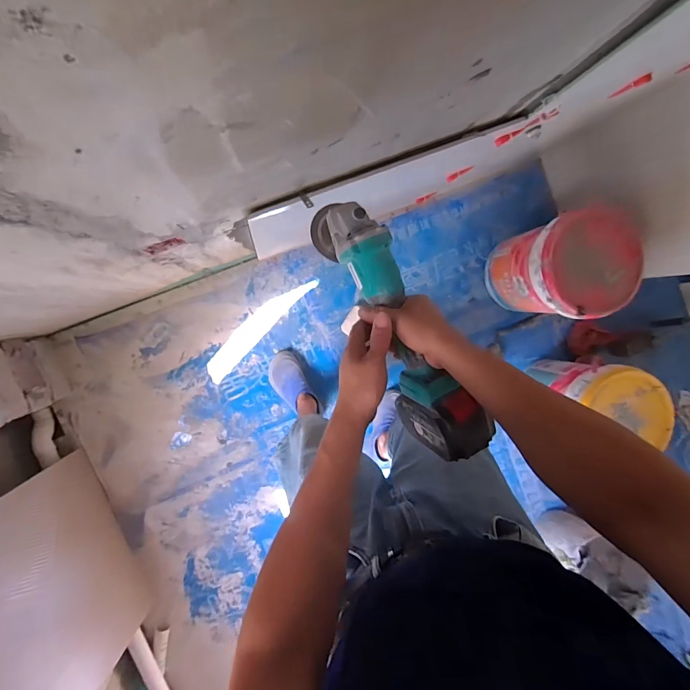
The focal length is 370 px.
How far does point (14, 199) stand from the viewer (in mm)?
338

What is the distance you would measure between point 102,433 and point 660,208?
1.810 metres

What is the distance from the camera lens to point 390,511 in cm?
56.7

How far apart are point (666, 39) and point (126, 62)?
123.0 centimetres

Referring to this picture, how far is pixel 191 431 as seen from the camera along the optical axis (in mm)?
1229

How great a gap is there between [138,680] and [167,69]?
1676 millimetres

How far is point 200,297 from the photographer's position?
1195 millimetres

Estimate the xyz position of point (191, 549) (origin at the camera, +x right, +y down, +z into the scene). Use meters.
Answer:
(-0.534, 0.700, 1.273)

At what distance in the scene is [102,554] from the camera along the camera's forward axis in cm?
110.2

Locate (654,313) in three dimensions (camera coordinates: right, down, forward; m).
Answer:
(1.153, -0.122, 1.465)

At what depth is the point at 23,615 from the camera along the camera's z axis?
87.1 cm

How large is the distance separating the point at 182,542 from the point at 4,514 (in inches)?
21.28

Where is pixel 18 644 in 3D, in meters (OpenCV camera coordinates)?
(-0.763, 0.694, 0.846)

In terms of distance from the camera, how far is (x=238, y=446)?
126.6 centimetres

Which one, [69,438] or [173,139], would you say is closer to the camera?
[173,139]

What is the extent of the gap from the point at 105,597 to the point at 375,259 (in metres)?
1.268

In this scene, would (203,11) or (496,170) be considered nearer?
(203,11)

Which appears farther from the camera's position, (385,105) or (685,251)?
(685,251)

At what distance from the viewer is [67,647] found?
0.937 m

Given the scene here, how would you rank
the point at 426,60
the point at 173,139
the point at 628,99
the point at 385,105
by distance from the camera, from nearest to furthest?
the point at 173,139 → the point at 426,60 → the point at 385,105 → the point at 628,99

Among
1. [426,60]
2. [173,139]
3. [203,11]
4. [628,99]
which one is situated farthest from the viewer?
[628,99]

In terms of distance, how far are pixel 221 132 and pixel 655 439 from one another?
1.457 metres

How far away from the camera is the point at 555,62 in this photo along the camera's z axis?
0.575 meters
